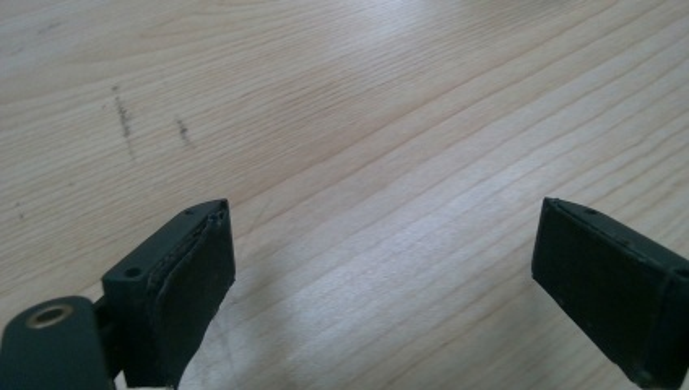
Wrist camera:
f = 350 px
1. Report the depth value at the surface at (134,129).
It's about 0.144 m away.
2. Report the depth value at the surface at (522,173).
It's about 0.128 m away.
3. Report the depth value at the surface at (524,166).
It's about 0.129 m away.
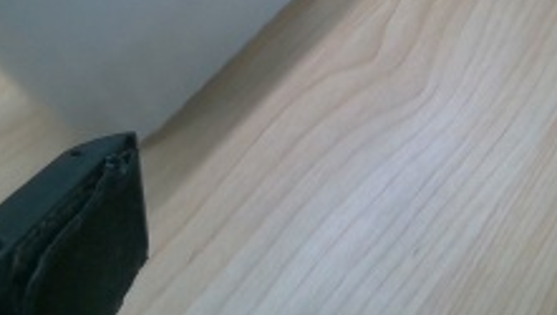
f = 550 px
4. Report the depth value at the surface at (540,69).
It's about 0.209 m away.
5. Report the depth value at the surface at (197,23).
It's about 0.192 m away.
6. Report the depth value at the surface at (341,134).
It's about 0.208 m away.
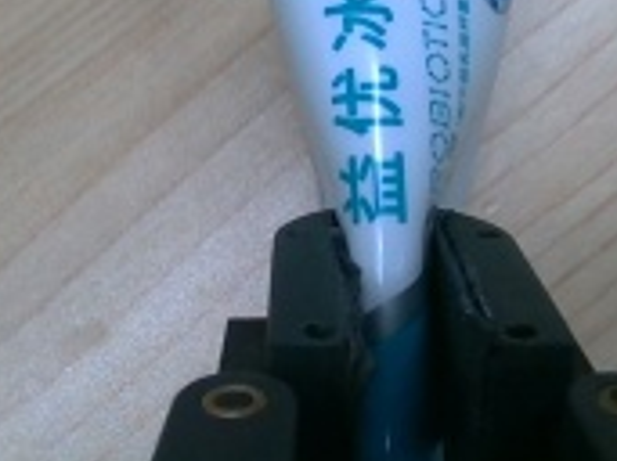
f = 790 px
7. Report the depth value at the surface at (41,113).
It's about 0.142 m away.
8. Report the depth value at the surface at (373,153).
It's about 0.092 m away.
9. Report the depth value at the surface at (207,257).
It's about 0.137 m away.
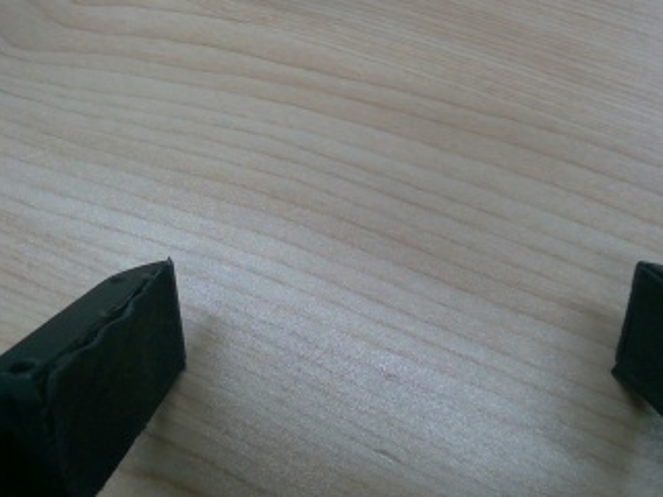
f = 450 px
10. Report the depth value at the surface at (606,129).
It's about 0.119 m away.
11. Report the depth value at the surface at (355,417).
It's about 0.092 m away.
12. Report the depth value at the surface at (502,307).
It's about 0.099 m away.
